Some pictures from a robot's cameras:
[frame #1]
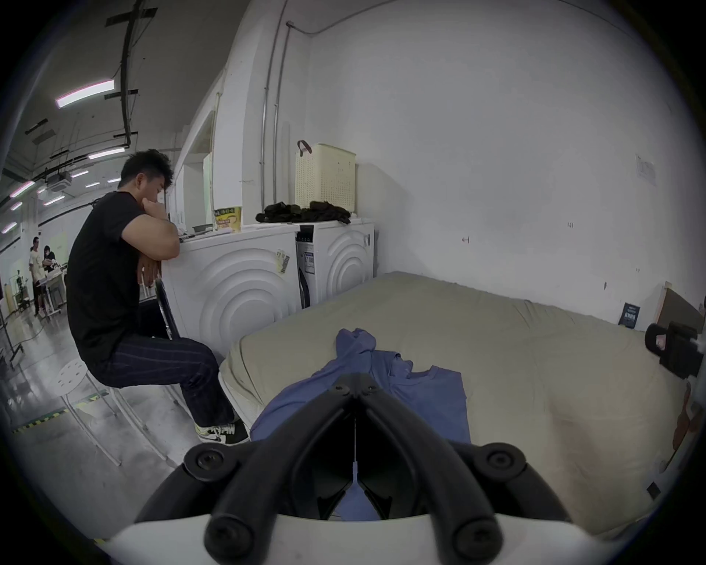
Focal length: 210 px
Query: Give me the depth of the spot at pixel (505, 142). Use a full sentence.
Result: From where the picture was taken, the spot at pixel (505, 142) is about 32 in away.
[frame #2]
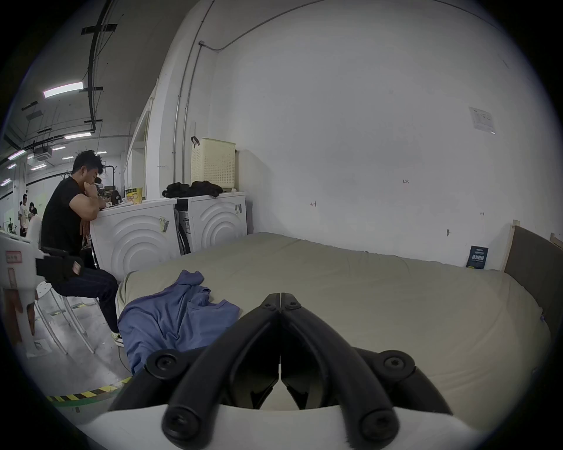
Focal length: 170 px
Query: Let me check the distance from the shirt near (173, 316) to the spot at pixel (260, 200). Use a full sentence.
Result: The real-world distance between the shirt near (173, 316) and the spot at pixel (260, 200) is approximately 49 in.
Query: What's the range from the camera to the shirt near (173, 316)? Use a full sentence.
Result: The shirt near (173, 316) appears at a camera distance of 16 in.
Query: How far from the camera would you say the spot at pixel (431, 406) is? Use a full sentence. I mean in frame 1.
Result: The distance between the lens and the spot at pixel (431, 406) is 14 in.
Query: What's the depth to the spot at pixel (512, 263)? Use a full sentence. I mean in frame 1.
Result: The spot at pixel (512, 263) is at a depth of 39 in.
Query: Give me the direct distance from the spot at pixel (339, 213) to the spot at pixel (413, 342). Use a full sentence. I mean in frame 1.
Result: Measured in 3D, the distance from the spot at pixel (339, 213) to the spot at pixel (413, 342) is 30 in.
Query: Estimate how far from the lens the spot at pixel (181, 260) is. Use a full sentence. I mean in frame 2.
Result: The z-distance from the camera to the spot at pixel (181, 260) is 32 in.
